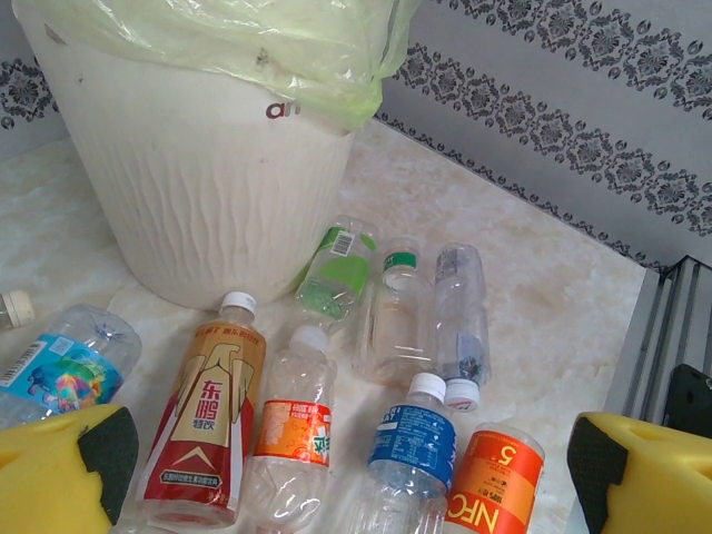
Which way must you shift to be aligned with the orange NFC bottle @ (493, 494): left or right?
Right
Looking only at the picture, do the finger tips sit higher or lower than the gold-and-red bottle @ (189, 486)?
Higher
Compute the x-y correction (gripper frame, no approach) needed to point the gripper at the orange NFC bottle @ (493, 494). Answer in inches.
Right: 4in / down: 8in
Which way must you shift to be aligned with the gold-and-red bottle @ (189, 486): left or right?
Left
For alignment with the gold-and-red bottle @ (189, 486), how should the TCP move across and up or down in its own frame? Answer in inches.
Left: 4in / down: 7in
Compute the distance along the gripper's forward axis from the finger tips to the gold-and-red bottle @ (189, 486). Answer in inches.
Approximately 5in
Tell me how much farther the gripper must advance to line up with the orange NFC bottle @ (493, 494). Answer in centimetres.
Approximately 14cm
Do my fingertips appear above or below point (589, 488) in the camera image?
Above
